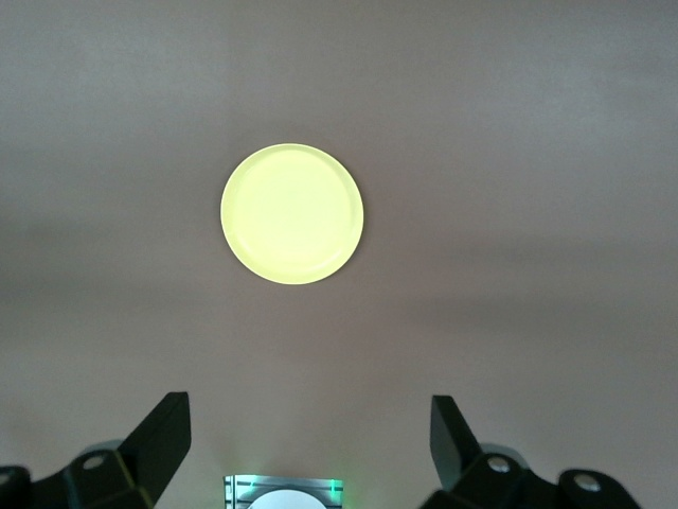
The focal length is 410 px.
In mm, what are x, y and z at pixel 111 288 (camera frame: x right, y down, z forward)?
(-325, 46, 576)

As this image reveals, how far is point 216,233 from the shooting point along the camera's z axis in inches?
21.84

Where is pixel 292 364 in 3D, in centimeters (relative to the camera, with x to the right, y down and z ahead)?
(-7.2, 15.9, 60.4)

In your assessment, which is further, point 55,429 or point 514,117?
point 55,429

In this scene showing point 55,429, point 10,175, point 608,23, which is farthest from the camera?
point 55,429

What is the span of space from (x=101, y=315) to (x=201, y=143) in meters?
0.291

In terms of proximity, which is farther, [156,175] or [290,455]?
[290,455]

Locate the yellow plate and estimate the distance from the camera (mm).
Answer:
[292, 213], 544 mm

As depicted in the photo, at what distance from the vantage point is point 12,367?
0.610 metres

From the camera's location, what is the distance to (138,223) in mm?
552

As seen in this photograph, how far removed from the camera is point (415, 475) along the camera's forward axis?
2.147ft

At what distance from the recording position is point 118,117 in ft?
1.693

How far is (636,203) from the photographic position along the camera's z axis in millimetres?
538

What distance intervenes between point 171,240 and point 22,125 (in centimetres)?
23.1

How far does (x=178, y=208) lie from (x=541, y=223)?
0.487 metres

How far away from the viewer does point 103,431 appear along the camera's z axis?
2.095 feet

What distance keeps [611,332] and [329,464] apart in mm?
469

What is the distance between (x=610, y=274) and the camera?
56.3 centimetres
